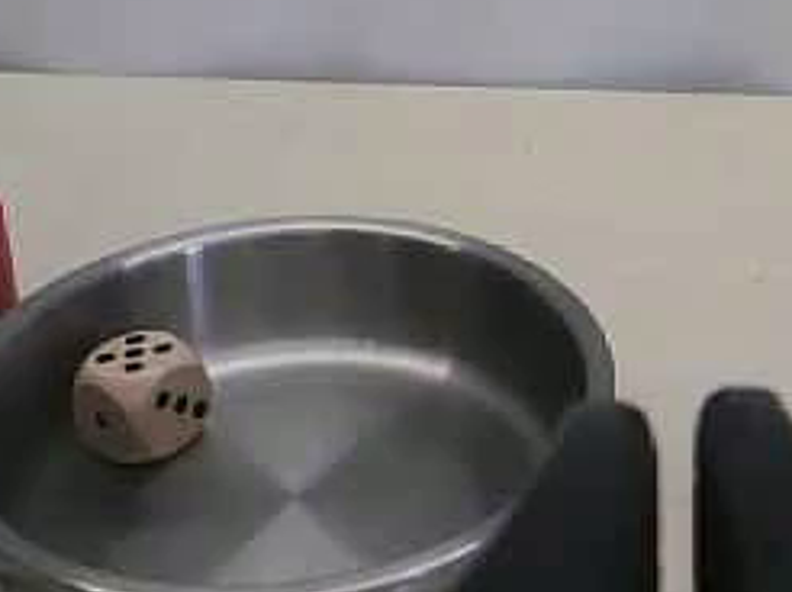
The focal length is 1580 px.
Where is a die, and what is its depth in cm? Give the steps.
Pixel: (136, 390)
Endpoints: (72, 398), (210, 398)
Apparent size = 210 − 72 = 138 px
Physical size ≈ 3.9 cm
Depth = focal length × physical size ÷ apparent size = 1580 × 3.9 ÷ 138 = 44.7 cm
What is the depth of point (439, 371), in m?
0.51
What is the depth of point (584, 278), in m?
0.57
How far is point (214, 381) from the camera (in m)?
0.50
